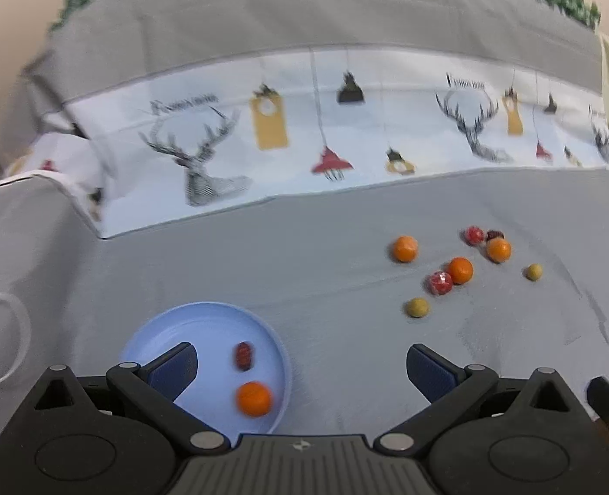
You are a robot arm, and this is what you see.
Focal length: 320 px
pixel (145, 244) depth estimate (inches)	19
farther object (pixel (339, 473) | pixel (514, 349))	pixel (514, 349)
pixel (471, 251) vs pixel (270, 155) farther	pixel (270, 155)
closest between pixel (425, 124) and pixel (386, 421)	pixel (386, 421)
